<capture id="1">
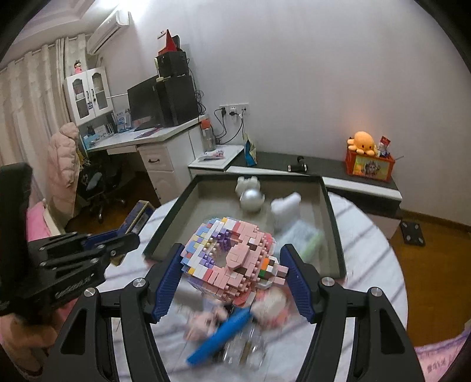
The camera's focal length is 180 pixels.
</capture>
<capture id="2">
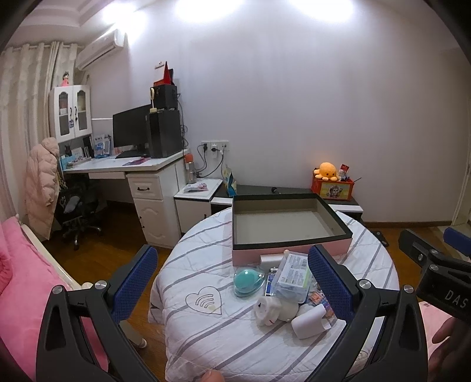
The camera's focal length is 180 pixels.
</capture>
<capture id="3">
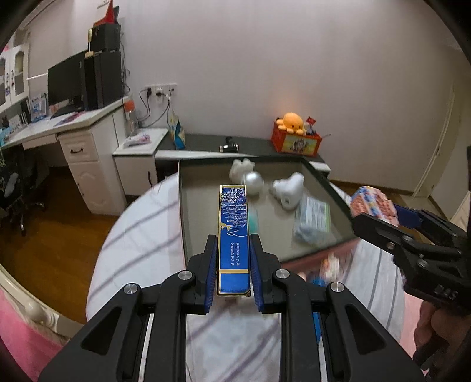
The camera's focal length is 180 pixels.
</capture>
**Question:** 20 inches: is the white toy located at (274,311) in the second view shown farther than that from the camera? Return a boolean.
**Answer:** False

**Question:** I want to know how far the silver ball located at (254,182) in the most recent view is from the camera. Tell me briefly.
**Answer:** Maybe 12.9 inches.

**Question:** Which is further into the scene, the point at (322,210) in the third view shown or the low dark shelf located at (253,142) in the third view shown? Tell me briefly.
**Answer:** The low dark shelf located at (253,142) in the third view shown is more distant.

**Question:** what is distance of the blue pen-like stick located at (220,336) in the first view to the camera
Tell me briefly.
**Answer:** Looks like 6.3 inches.

